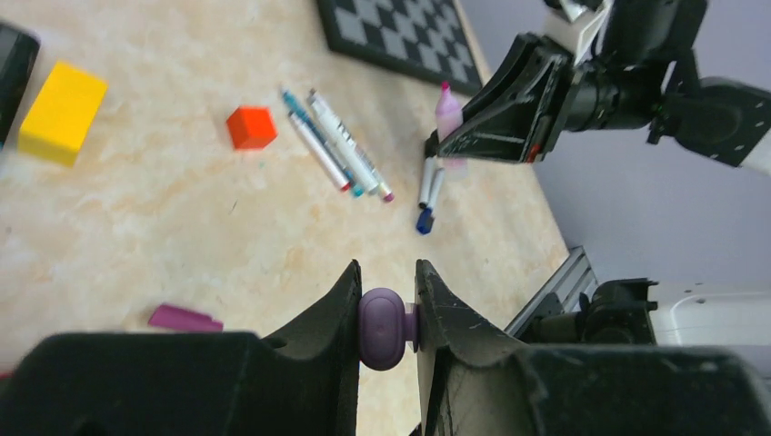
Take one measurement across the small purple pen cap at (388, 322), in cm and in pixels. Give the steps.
Real size ≈ 2.3 cm
Opposite edges: (388, 289), (388, 369)
Size in the image = 369 − 289 = 80 px
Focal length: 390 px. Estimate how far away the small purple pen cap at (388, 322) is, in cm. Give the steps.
Distance from the camera = focal length × real size / size in the image = 390 × 2.3 / 80 = 11.2 cm
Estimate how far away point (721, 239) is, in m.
0.639
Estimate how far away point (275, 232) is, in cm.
30.8
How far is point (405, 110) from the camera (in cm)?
49.1
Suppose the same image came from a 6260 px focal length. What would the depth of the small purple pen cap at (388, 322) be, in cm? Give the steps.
Distance from the camera = focal length × real size / size in the image = 6260 × 2.3 / 80 = 180.0 cm
